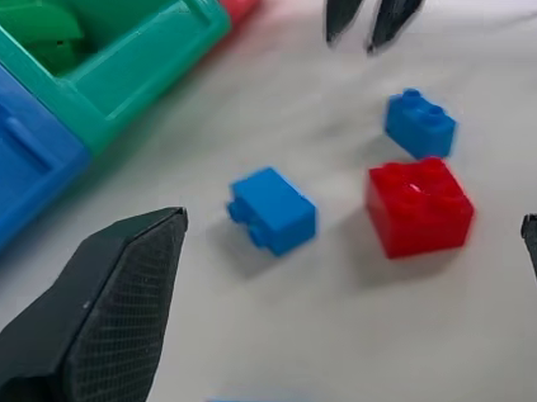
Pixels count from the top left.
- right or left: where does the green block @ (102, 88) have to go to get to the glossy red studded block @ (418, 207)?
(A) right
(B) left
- A
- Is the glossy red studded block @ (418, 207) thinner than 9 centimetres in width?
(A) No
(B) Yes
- B
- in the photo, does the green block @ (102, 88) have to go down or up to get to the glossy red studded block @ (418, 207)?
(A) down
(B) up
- A
